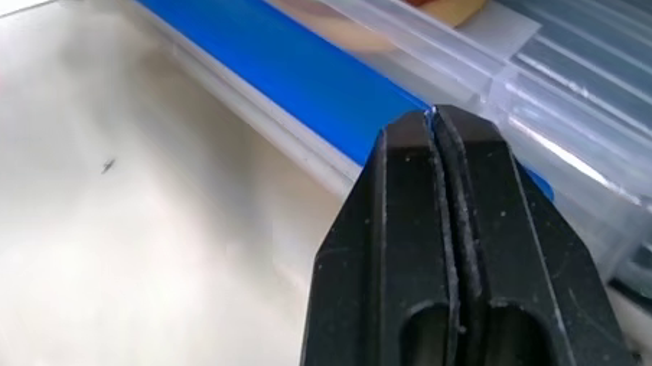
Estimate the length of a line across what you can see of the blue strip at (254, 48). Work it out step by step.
Actual size ≈ 2.2 cm
Opposite edges: (238, 74), (279, 11)
Apparent size = sqrt((279 - 238)^2 + (74 - 11)^2) = 75 px
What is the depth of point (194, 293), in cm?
17.6
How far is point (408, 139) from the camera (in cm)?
8.1
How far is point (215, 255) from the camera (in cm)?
18.7
